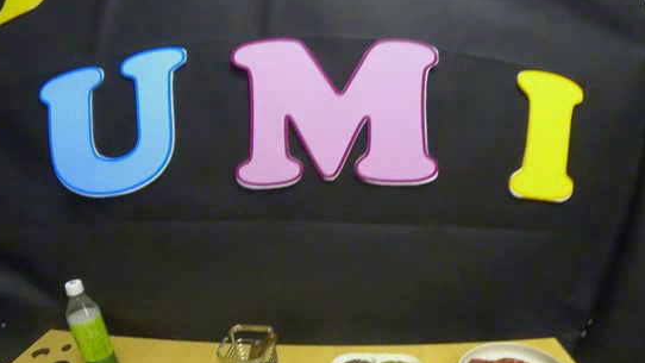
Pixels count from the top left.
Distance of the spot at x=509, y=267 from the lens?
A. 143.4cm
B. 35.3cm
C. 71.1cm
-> C
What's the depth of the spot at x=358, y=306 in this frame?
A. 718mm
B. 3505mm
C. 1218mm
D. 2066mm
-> A
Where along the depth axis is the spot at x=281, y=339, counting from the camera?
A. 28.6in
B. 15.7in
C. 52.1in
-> A
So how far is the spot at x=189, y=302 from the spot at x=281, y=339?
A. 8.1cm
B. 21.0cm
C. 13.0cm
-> B
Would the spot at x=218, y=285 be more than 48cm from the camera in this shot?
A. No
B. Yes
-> B
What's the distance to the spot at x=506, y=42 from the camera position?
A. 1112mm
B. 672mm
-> B
